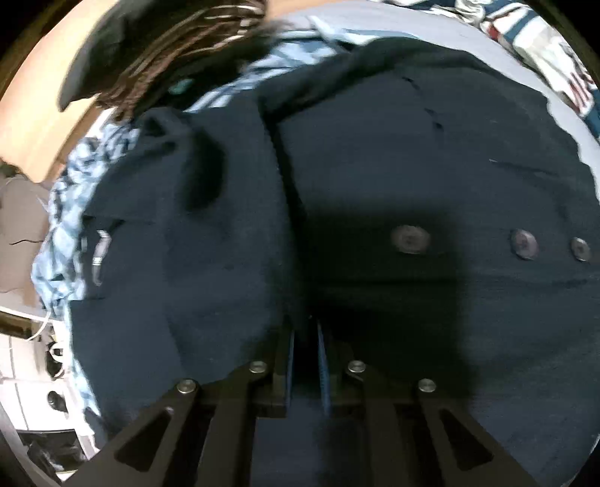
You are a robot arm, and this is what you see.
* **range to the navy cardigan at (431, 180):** 13 centimetres
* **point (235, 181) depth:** 17 centimetres
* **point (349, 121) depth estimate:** 16 centimetres
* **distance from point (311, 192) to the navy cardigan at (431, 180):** 8 centimetres
